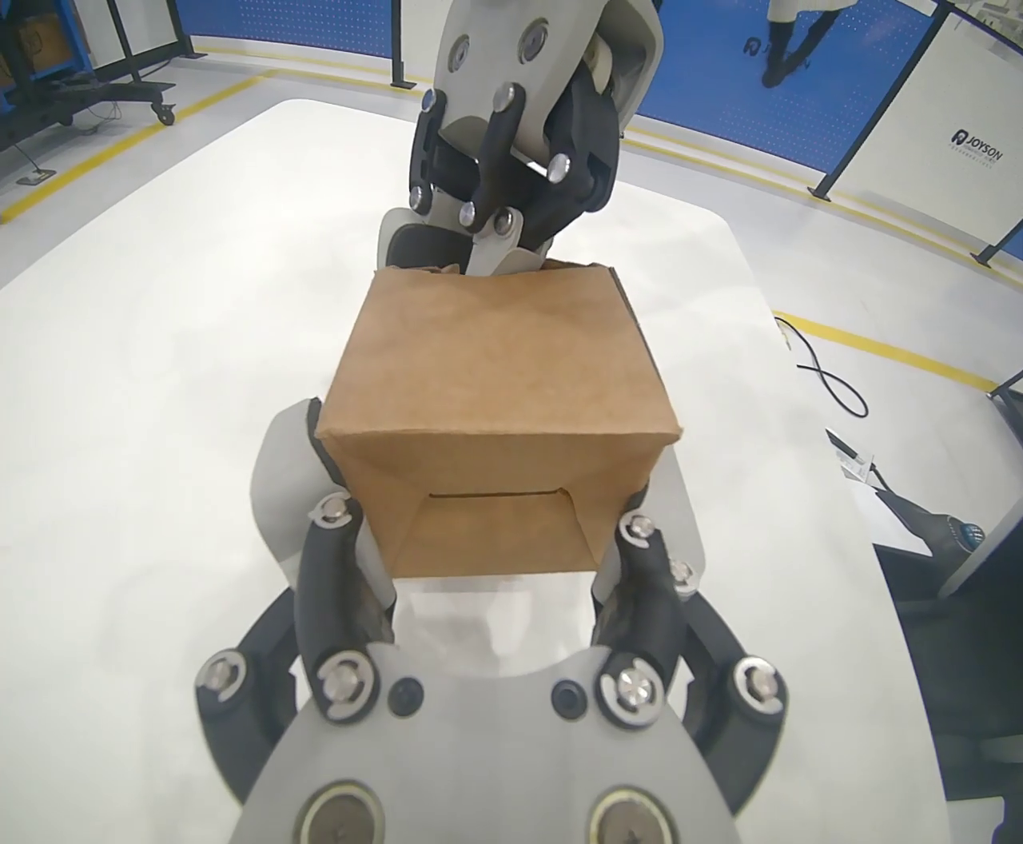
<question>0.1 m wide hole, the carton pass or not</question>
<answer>yes</answer>
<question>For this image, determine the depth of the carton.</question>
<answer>0.100 m</answer>
